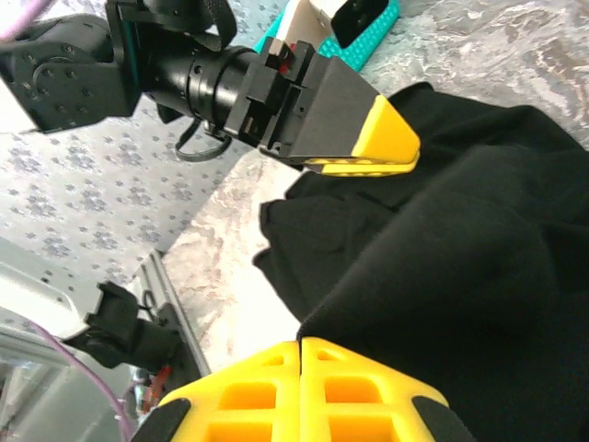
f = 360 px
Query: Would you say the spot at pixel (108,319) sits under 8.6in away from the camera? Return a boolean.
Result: False
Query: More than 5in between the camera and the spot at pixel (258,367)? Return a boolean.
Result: False
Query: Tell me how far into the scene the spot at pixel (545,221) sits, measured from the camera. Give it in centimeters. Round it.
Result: 25
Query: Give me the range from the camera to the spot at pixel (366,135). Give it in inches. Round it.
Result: 7
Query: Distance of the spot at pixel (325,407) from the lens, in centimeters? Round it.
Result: 6
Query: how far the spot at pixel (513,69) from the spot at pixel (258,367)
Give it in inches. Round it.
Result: 18
